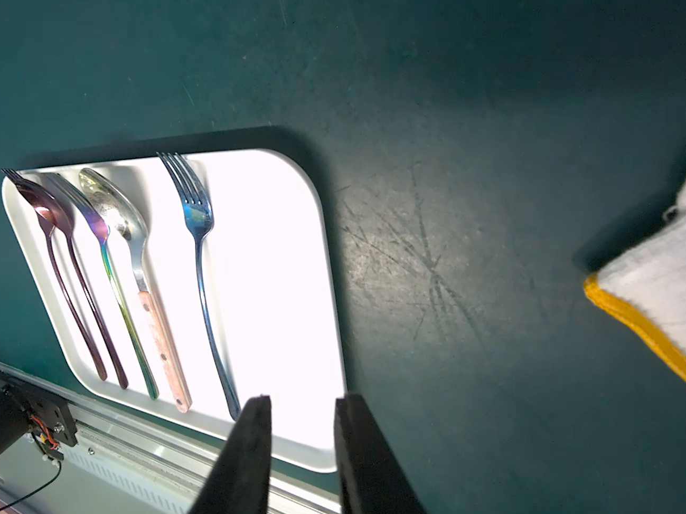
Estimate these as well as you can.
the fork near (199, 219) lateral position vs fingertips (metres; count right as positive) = -0.068
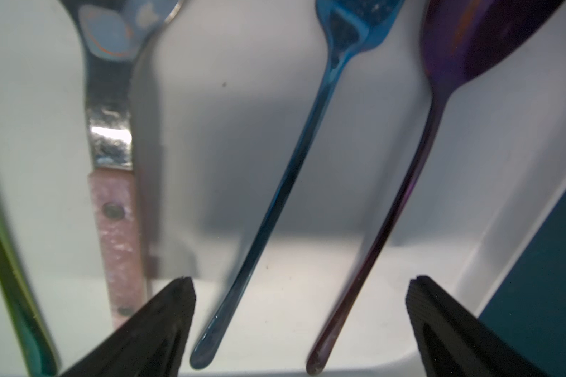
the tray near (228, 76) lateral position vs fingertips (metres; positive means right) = -0.026
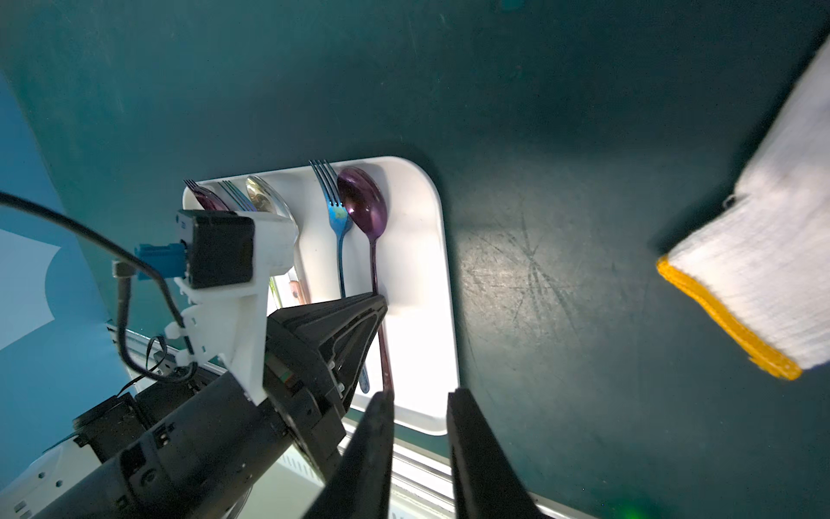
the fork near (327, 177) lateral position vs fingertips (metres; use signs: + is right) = -0.072
